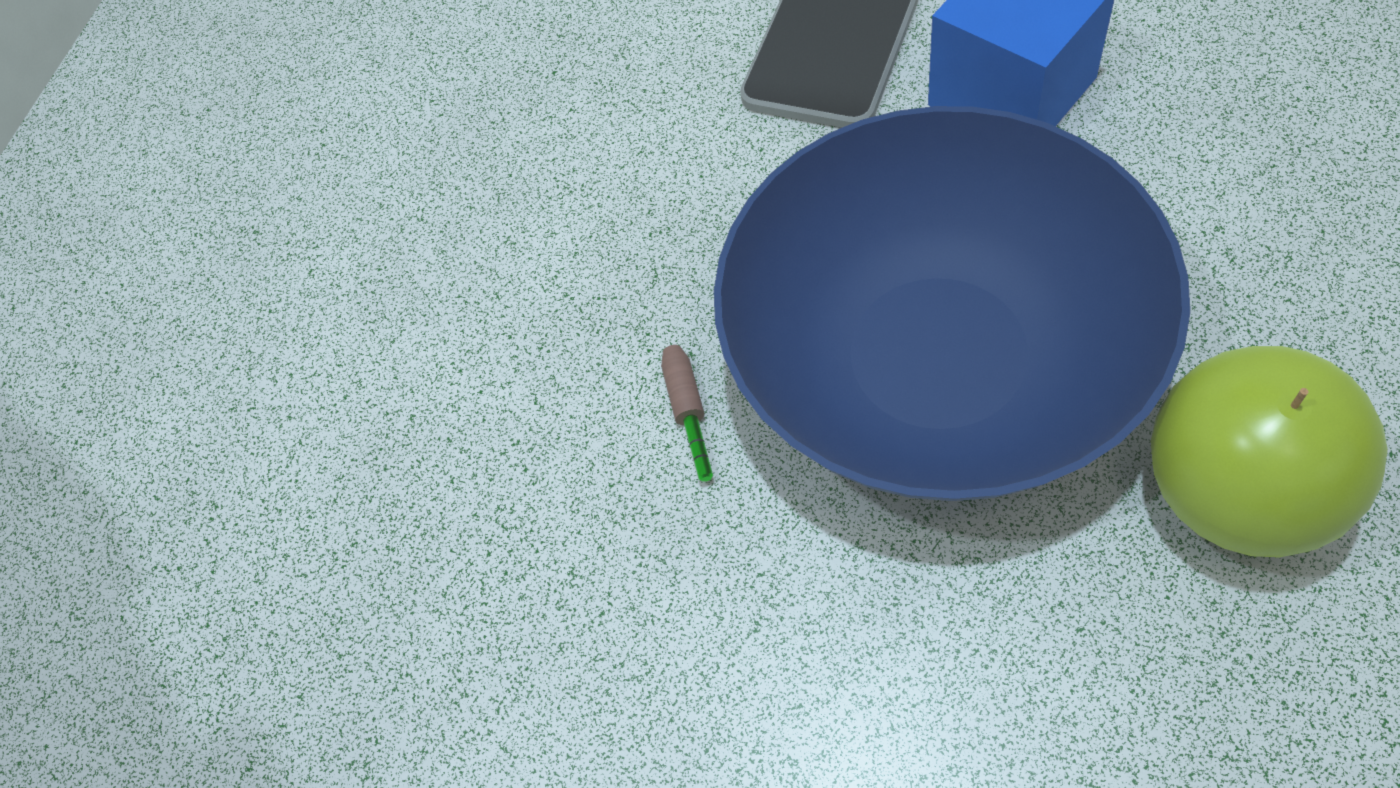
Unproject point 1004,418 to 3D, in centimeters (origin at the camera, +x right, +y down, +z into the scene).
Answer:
(12.5, 1.0, 46.9)

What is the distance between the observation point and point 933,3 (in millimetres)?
590

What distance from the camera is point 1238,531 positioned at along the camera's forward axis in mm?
396

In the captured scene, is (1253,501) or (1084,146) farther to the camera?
(1084,146)

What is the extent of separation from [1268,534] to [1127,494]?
6.6 centimetres

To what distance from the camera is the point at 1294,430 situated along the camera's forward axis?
0.382 m

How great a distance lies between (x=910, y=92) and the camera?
564mm

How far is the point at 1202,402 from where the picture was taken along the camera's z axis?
15.75 inches

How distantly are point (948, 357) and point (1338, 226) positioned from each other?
0.590 feet

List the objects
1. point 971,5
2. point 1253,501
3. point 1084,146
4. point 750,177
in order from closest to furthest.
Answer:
point 1253,501
point 1084,146
point 971,5
point 750,177

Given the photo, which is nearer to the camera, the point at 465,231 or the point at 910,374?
the point at 910,374

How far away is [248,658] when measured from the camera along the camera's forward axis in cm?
47.1

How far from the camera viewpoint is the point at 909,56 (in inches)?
22.64

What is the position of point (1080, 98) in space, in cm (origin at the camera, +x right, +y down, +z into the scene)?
(18.2, -14.1, 54.7)

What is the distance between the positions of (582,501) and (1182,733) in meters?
0.245

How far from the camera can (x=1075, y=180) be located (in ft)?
1.560

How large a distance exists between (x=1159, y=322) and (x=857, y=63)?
0.211 meters
